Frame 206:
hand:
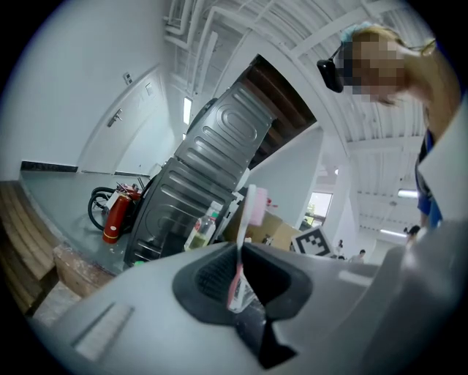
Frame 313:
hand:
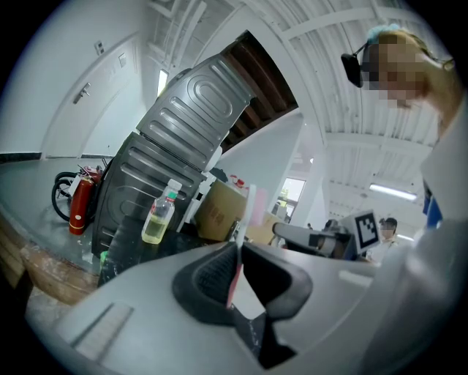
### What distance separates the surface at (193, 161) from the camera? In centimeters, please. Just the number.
65

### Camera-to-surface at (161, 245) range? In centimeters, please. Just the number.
29

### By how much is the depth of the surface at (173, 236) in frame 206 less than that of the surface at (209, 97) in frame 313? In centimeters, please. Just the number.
20

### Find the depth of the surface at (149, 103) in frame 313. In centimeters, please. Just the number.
249

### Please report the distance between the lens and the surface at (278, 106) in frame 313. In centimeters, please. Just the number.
146

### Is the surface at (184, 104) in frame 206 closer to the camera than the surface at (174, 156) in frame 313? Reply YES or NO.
NO

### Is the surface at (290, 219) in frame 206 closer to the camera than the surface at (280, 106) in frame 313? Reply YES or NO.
YES

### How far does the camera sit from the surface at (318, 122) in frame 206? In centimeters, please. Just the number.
131

